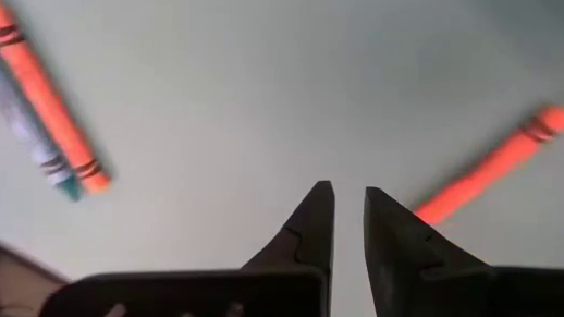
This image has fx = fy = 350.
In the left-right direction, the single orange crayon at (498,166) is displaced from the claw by 2.4 inches to the right.
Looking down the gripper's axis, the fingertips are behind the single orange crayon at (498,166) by 1.2 inches.
